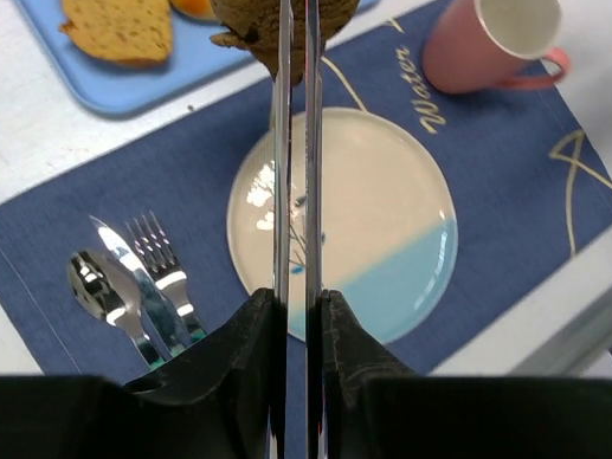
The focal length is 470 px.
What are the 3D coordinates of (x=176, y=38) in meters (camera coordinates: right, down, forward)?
(-0.106, -0.157, 0.388)

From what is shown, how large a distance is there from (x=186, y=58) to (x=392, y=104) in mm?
187

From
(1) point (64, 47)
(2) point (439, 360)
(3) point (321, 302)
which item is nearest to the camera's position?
(3) point (321, 302)

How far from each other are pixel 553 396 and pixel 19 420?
3.8cm

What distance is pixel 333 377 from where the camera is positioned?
0.078 m

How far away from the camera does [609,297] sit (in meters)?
0.487

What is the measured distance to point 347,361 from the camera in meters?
0.087

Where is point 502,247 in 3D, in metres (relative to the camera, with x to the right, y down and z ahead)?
(0.193, 0.018, 0.450)

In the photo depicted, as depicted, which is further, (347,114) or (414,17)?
(414,17)

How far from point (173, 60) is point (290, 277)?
20.1cm

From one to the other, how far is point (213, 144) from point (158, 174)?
0.051m

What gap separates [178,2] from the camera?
37.7cm

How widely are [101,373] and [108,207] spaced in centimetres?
12.4

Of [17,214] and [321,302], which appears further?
[17,214]

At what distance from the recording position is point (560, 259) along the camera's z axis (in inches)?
18.37

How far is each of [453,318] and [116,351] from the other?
11.48 inches

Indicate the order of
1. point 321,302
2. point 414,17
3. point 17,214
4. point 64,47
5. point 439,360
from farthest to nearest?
point 414,17 → point 439,360 → point 64,47 → point 17,214 → point 321,302

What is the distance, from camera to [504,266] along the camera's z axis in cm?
44.8

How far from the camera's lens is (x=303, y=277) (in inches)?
15.31

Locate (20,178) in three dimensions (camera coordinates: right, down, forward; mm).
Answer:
(-212, -38, 348)

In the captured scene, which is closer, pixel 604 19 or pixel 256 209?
pixel 256 209

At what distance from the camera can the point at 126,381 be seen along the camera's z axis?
34.5 centimetres

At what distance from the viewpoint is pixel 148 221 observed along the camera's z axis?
36.5 cm
